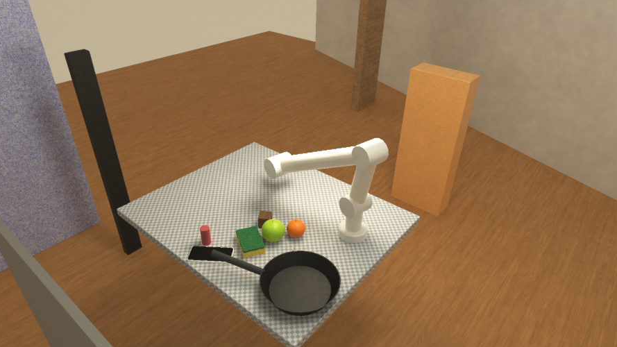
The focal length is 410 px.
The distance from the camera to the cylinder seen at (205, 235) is 1.4 m.
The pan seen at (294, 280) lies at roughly 1.2 m from the camera.
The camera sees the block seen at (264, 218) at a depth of 1.4 m.
